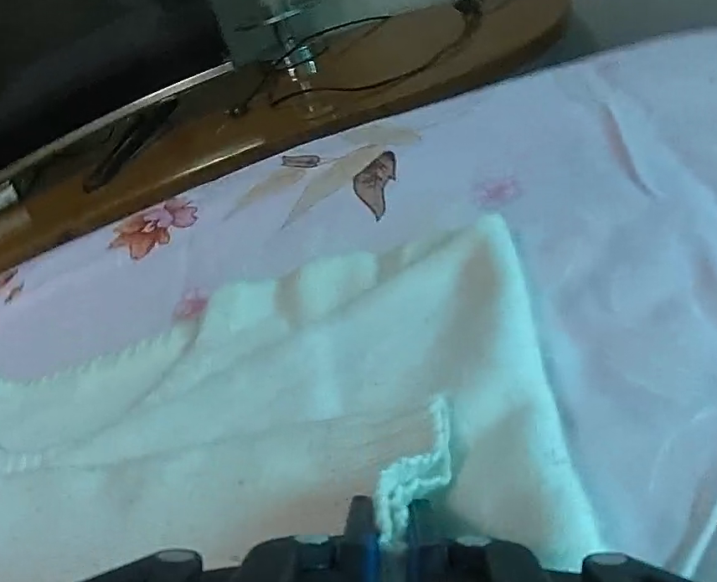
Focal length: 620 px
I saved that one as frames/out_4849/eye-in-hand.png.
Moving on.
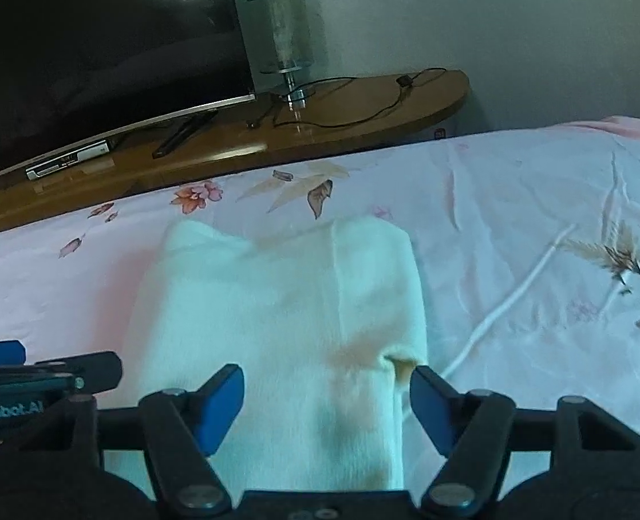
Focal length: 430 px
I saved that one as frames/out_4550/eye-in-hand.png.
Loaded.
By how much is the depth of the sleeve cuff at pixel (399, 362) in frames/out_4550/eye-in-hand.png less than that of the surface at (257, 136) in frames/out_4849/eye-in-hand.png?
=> 48.7 centimetres.
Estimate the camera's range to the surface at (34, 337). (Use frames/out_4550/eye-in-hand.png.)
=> Roughly 32.4 centimetres.
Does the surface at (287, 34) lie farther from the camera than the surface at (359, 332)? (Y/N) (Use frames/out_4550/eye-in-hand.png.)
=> Y.
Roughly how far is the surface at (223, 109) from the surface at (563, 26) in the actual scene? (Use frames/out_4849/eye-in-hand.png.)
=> Roughly 47.3 centimetres.
